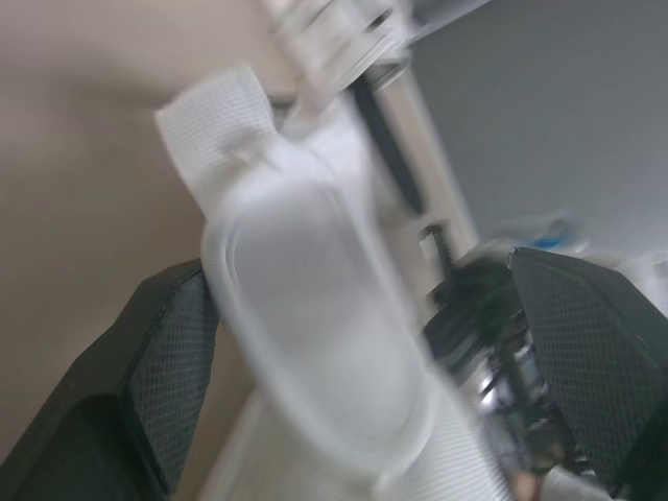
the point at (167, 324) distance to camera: 6.7 centimetres.
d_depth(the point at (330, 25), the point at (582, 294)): 18.5 centimetres.
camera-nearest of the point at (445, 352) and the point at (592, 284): The point at (592, 284).
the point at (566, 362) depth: 7.6 centimetres.
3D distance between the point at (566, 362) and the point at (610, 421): 1.2 centimetres.
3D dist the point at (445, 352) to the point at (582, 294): 17.2 centimetres.
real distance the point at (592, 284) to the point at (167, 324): 7.2 centimetres.
